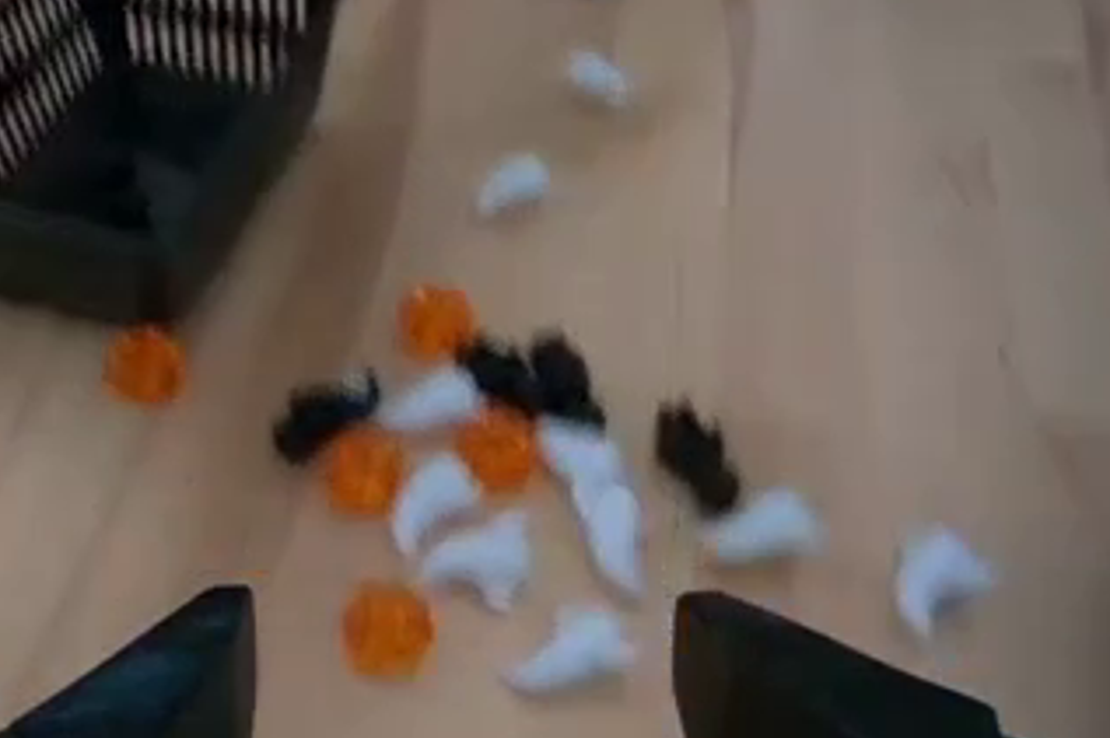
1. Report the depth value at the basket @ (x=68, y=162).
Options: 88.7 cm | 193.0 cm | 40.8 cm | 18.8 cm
40.8 cm
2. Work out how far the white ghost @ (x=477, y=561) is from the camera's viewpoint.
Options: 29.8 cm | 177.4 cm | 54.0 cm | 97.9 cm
29.8 cm
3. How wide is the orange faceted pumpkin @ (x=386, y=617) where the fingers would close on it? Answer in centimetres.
2.2 cm
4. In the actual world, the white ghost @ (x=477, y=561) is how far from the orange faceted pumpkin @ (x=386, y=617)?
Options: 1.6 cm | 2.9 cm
2.9 cm
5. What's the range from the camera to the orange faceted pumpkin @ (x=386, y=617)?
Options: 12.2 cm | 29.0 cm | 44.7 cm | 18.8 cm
29.0 cm
